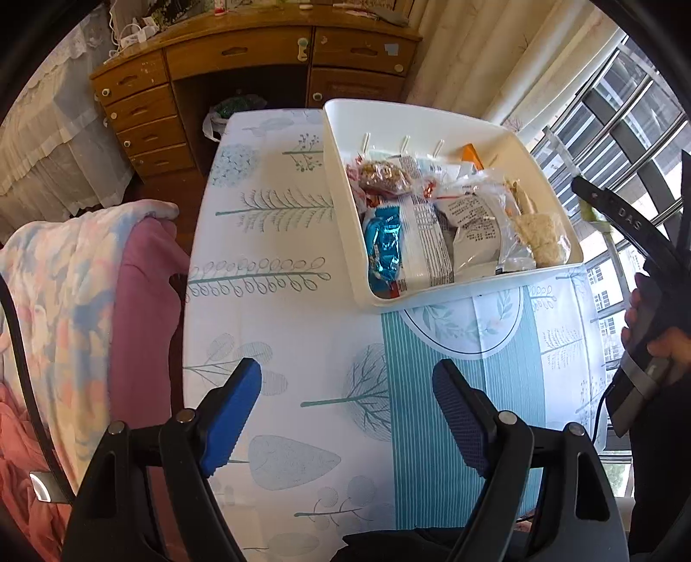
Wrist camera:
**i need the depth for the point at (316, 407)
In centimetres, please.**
Its depth is about 23.3 cm.

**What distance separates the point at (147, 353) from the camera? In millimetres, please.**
Its depth is about 428 mm.

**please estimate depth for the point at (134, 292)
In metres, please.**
Close to 0.392 m.

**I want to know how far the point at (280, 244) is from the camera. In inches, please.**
Estimated at 11.0 in.

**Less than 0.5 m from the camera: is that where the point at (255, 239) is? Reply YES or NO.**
YES

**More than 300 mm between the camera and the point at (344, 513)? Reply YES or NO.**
NO

